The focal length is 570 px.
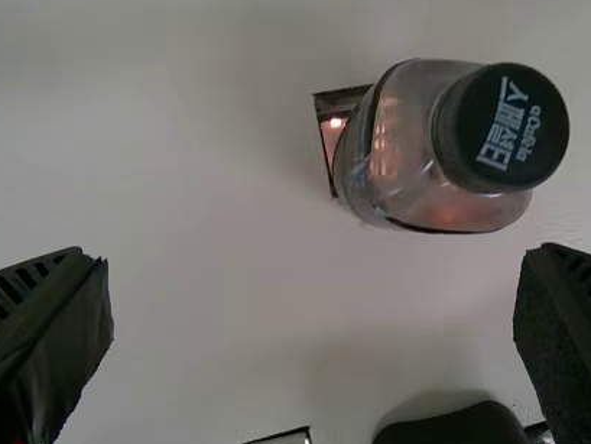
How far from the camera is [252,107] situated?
0.320 meters

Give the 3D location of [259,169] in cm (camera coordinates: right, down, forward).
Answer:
(-2.0, -2.9, 32.1)

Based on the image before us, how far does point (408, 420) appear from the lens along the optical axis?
1.089 feet

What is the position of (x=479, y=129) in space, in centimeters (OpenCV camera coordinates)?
(5.5, -2.7, 16.3)

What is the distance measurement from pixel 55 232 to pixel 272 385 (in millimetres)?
144

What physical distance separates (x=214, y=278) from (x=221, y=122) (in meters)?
0.087

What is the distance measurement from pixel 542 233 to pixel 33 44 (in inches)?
12.19

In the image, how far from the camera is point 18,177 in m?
0.310

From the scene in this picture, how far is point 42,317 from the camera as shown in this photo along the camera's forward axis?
0.096 meters

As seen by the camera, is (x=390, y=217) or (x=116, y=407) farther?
(x=116, y=407)

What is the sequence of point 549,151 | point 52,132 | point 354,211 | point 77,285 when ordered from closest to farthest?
point 77,285, point 549,151, point 354,211, point 52,132

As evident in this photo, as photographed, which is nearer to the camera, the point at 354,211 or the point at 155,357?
the point at 354,211

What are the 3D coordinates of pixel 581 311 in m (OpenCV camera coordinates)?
(0.047, 0.015, 0.089)

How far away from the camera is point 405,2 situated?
327 millimetres

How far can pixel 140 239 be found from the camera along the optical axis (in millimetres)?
316

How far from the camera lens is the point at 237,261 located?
0.321 meters

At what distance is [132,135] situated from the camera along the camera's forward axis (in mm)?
315

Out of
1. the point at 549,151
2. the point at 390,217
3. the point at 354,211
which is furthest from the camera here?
the point at 354,211

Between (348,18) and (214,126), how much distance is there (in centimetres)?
10.0

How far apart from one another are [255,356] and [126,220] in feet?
0.338

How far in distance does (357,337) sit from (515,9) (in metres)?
0.222

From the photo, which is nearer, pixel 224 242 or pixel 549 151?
pixel 549 151

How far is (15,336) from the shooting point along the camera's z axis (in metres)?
0.091
